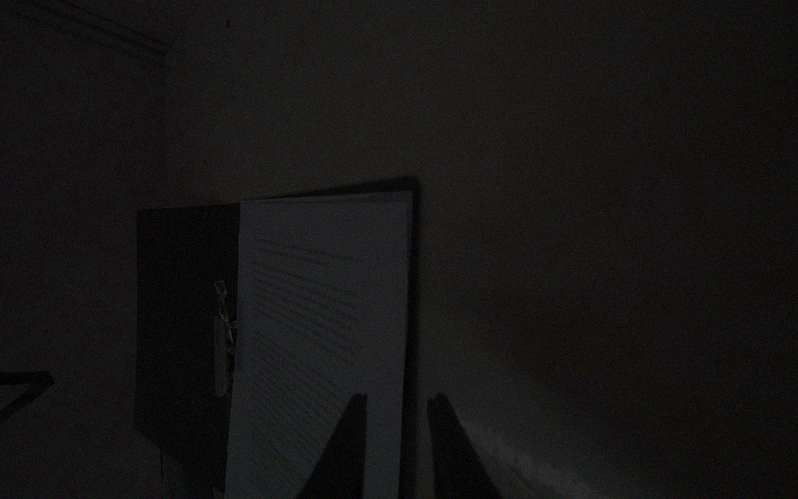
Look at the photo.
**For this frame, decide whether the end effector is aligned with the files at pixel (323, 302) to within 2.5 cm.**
No

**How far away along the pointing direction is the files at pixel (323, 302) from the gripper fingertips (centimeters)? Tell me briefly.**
Still 8.7 cm.

